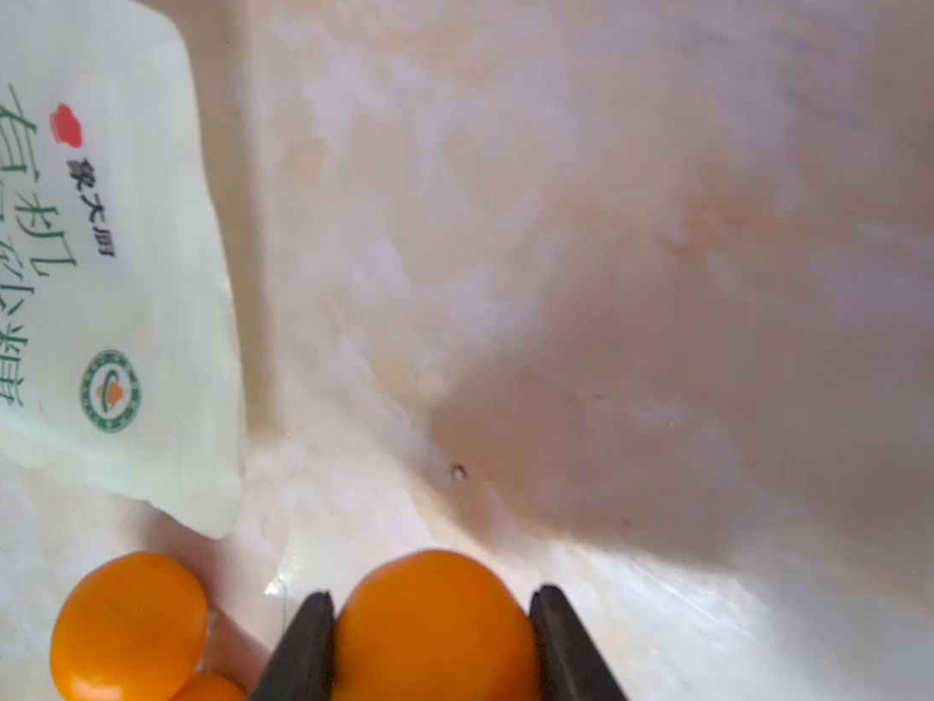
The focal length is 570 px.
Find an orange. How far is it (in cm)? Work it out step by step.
Position in the image: (436, 677)
Edge pixels: (332, 693), (538, 673)
Apparent span = sqrt((538 - 332)**2 + (693 - 673)**2) = 207 px
Real span ~ 2.9 cm
Depth = focal length * real span / apparent span = 570 * 2.9 / 207 = 8.0 cm
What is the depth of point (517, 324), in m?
0.103
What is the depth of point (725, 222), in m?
0.087
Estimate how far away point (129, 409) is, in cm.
12.7
